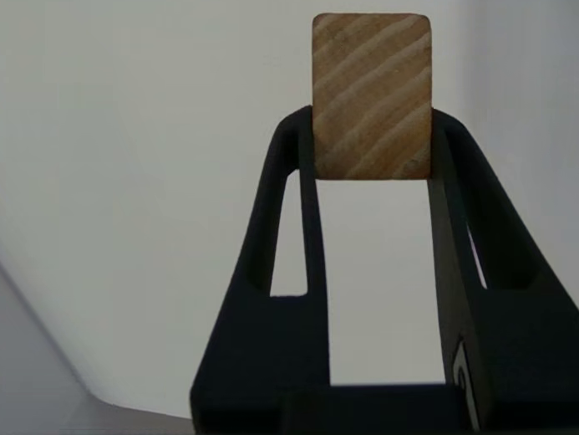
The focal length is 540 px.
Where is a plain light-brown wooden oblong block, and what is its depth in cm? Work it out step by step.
Position in the image: (369, 44)
Endpoints: (372, 13), (372, 179)
Size in the image = 179 - 13 = 166 px
Physical size ≈ 3.4 cm
Distance from the camera = focal length × physical size / size in the image = 540 × 3.4 / 166 = 11.1 cm
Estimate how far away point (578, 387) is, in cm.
6.4
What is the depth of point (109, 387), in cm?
64.0
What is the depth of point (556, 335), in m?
0.071
